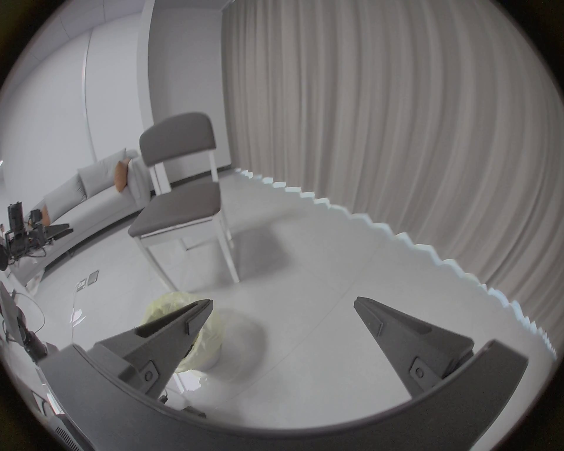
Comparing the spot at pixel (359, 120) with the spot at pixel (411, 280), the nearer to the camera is the spot at pixel (411, 280).
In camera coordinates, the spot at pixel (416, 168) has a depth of 70.4 cm.
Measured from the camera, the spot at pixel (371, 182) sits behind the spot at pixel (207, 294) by 32.8 cm.
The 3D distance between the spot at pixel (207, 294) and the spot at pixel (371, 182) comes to 129.8 cm.
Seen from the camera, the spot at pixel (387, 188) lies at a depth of 90.1 cm.
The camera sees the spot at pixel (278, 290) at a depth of 71.8 cm.
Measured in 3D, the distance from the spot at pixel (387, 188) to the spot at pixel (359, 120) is 51.2 cm.
